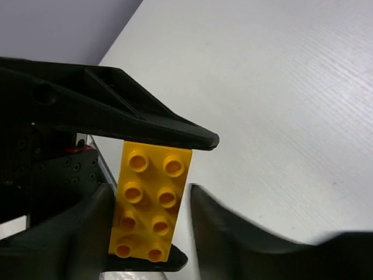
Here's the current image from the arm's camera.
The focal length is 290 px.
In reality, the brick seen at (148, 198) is 3 cm wide.
